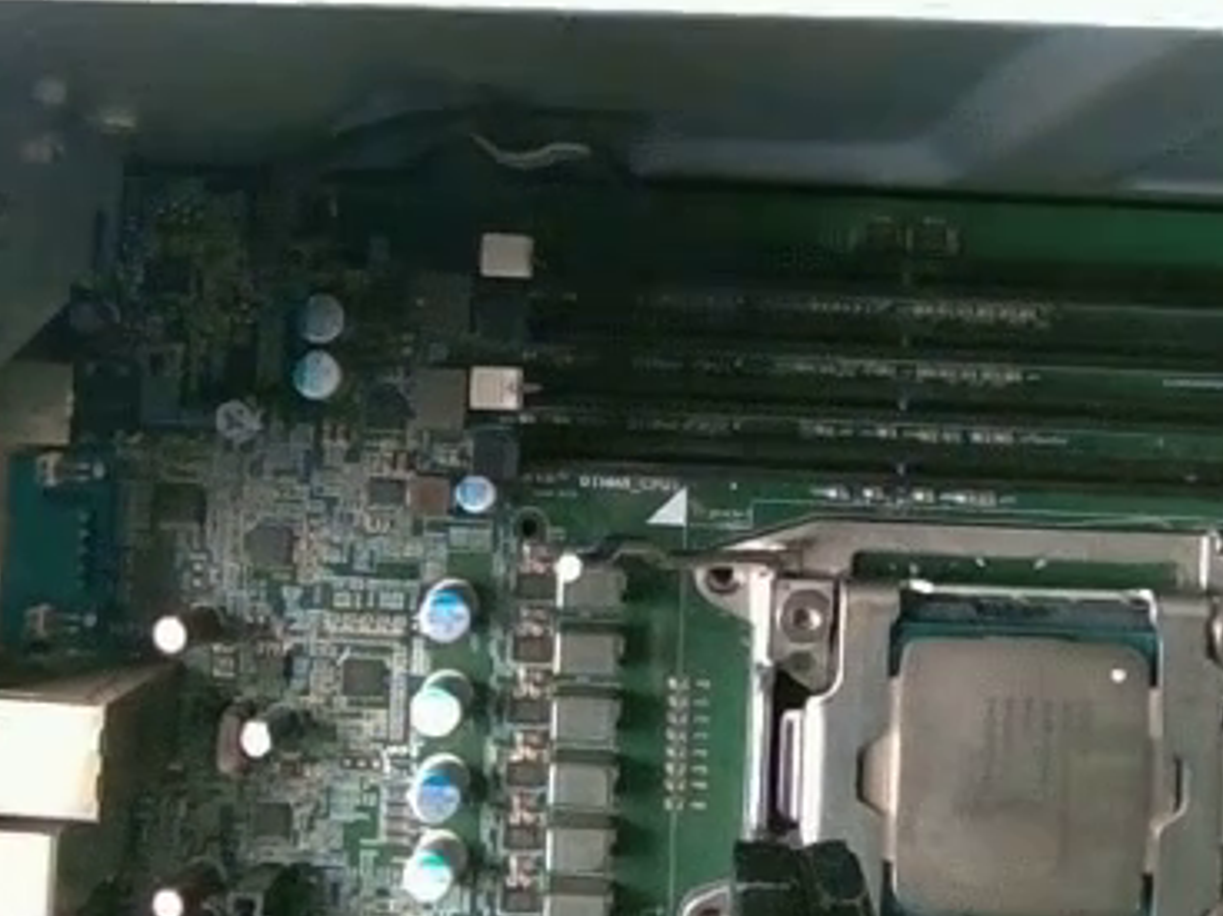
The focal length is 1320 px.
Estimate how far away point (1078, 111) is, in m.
0.150
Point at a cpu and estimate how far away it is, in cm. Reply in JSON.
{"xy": [1018, 757], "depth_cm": 20.4}
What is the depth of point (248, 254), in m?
0.222
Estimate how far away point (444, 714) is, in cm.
20.8
